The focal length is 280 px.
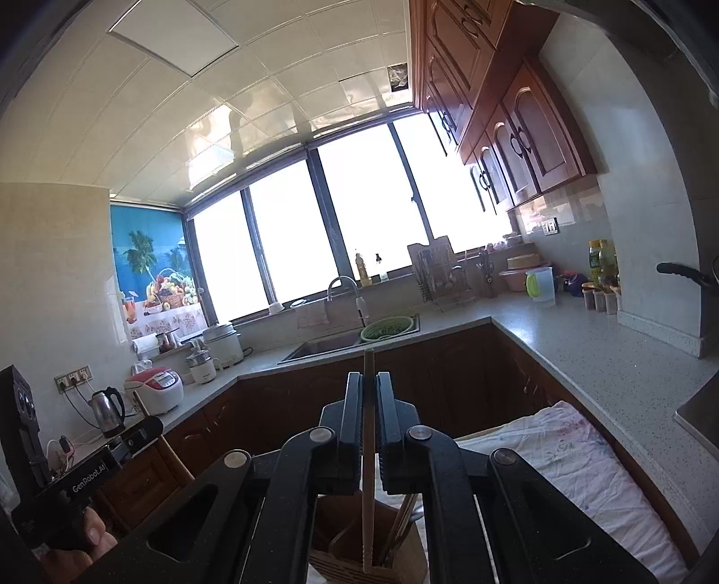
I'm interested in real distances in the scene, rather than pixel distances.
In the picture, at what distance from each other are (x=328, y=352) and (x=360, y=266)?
2.148 ft

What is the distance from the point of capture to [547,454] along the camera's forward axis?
0.37m

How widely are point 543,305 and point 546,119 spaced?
2.503 ft

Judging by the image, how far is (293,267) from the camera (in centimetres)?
210.1

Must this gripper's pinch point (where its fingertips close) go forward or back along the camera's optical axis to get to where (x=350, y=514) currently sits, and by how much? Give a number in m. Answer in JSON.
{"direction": "forward", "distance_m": 0.132}

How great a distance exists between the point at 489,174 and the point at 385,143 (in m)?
0.91

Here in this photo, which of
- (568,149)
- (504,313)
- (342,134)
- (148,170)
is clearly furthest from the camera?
(342,134)

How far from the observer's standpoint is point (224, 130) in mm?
1315

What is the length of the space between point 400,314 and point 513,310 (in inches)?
29.67

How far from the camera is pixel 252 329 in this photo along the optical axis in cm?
204.5

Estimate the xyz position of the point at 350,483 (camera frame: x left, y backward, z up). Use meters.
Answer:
(0.004, -0.063, -0.047)

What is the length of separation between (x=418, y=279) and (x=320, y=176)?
44.14 inches

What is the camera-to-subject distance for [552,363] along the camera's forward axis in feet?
1.90

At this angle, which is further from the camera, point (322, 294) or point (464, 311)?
point (322, 294)

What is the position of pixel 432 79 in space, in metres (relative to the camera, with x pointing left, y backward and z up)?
(-0.372, -1.100, 1.261)

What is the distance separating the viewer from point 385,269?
1906 millimetres

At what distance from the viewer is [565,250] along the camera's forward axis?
116.0 cm

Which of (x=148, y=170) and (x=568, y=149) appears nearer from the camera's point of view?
(x=568, y=149)

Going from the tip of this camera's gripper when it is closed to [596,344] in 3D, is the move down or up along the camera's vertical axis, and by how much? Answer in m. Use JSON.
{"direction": "down", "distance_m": 0.060}

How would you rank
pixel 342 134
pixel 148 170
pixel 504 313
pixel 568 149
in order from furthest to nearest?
pixel 342 134 > pixel 148 170 > pixel 504 313 > pixel 568 149

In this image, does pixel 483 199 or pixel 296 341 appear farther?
pixel 296 341

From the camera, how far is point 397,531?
8.48 inches

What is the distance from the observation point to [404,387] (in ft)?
4.31

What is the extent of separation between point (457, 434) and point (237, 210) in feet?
7.64

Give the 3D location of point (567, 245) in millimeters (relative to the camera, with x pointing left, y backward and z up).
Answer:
(-1050, -1134, 326)

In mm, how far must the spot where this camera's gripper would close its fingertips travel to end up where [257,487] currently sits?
77

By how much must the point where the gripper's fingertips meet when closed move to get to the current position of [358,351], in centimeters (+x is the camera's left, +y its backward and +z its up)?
(3.2, -118.9, -17.1)
